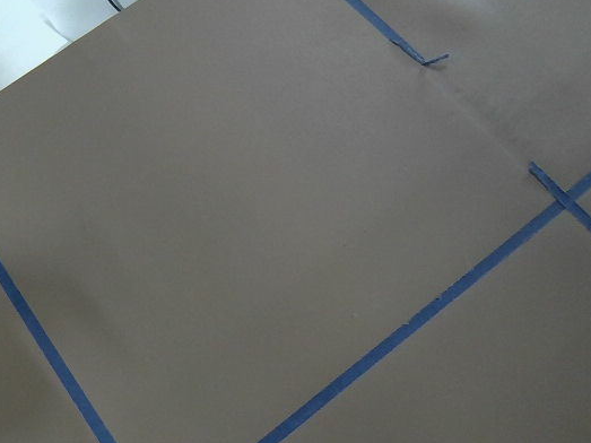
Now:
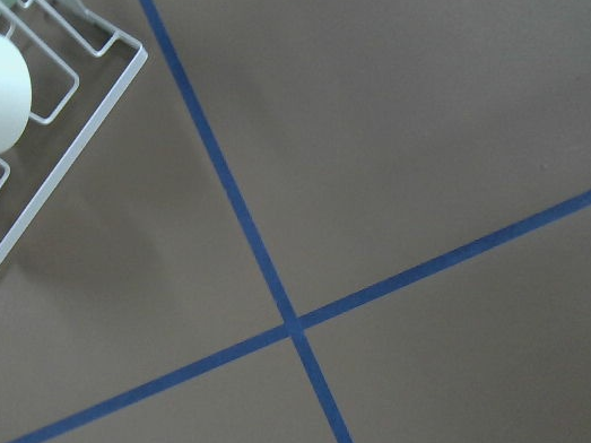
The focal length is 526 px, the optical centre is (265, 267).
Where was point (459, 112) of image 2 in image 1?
[272, 284]
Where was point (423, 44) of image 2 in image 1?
[229, 231]
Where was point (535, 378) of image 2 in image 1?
out of view
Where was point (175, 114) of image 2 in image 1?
[18, 340]
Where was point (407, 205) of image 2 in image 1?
[244, 380]
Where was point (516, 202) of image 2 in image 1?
[339, 356]
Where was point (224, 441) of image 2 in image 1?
out of view
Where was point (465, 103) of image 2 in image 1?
[275, 275]
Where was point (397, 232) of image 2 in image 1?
[240, 408]
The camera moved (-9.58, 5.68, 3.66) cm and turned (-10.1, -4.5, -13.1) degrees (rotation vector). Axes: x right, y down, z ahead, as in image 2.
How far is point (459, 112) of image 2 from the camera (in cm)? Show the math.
In image 1: (272, 284)
Lens distortion: small
Without the rotation = (272, 284) rotated by (10.1, 4.5, 13.1) degrees = (320, 197)
Disparity in x = 320 - 459 = -139 px
Pixels from centre = 320 - 265 = 55 px
Depth = (focal length * move right - pixels from centre * move ahead) / disparity = (526 * (-9.58) - 55 * 3.66) / (-139) = (-5039.08 - 201.3) / (-139) = -5240.38 / (-139) = 37.7 cm
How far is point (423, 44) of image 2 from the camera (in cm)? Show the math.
In image 1: (229, 231)
Lens distortion: small
Without the rotation = (229, 231) rotated by (10.1, 4.5, 13.1) degrees = (290, 134)
Disparity in x = 290 - 423 = -133 px
Pixels from centre = 290 - 265 = 25 px
Depth = (focal length * move right - pixels from centre * move ahead) / disparity = (526 * (-9.58) - 25 * 3.66) / (-133) = (-5039.08 - 91.5) / (-133) = -5130.58 / (-133) = 38.6 cm
